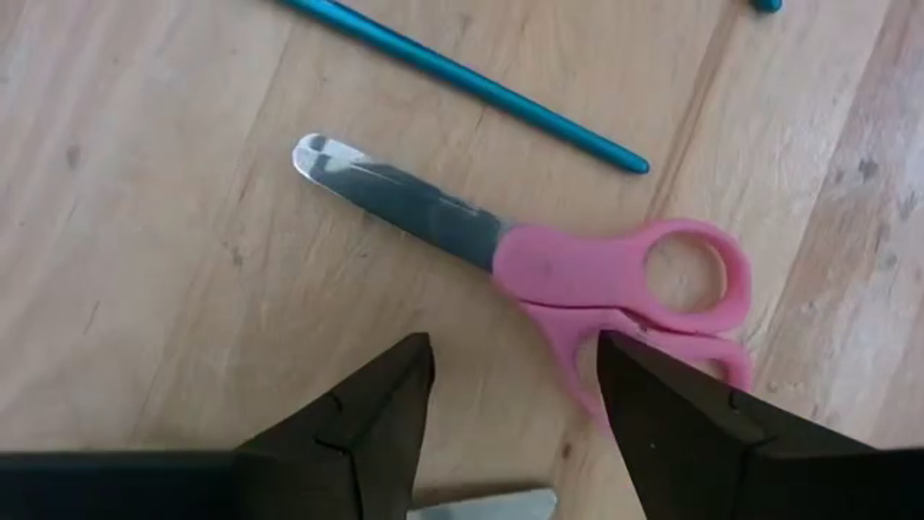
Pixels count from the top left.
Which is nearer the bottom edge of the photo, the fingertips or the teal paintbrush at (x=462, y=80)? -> The fingertips.
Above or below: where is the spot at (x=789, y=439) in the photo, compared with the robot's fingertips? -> Below.
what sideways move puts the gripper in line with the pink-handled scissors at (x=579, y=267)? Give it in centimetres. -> Right: 1.6 centimetres.
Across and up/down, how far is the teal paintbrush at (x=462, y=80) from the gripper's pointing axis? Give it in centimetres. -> Left: 1.1 centimetres, then up: 5.8 centimetres.
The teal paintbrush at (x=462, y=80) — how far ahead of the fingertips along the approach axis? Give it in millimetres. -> 15 millimetres.
